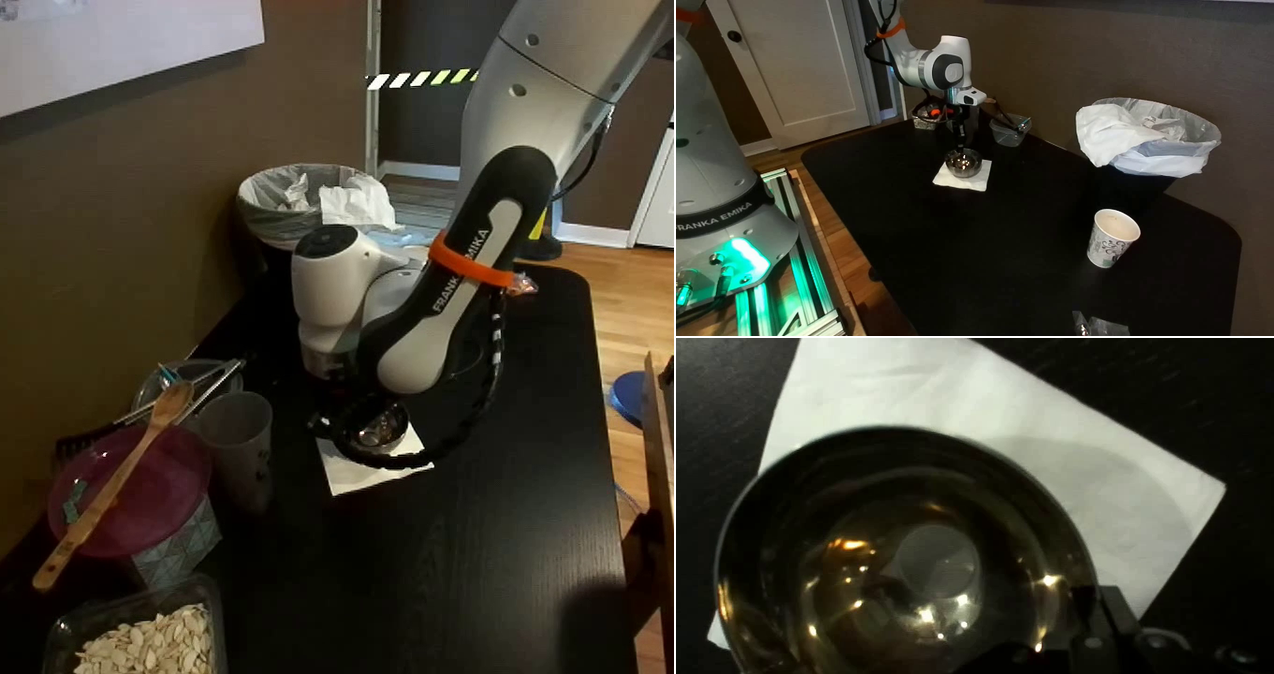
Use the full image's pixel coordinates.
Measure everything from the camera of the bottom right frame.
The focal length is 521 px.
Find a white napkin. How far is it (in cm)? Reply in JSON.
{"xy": [879, 377], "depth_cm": 19.3}
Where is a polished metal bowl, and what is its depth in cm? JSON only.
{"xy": [850, 590], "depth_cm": 20.1}
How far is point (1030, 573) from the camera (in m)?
0.194
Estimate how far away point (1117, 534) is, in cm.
20.9
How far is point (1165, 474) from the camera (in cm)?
19.9
